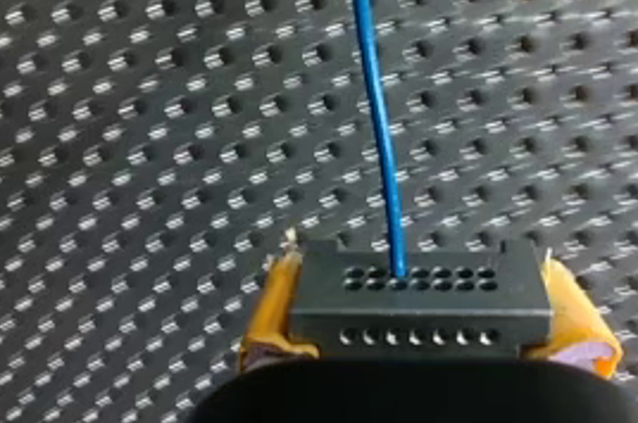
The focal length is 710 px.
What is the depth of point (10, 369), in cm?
34.3
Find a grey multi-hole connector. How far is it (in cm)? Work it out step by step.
Position in the image: (467, 305)
Opposite edges: (296, 299), (546, 299)
Size in pixels = 546 - 296 = 250 px
Physical size ≈ 3.9 cm
Depth = focal length · physical size / size in pixels = 710 · 3.9 / 250 = 11.1 cm
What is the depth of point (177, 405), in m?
0.339
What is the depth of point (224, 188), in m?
0.303
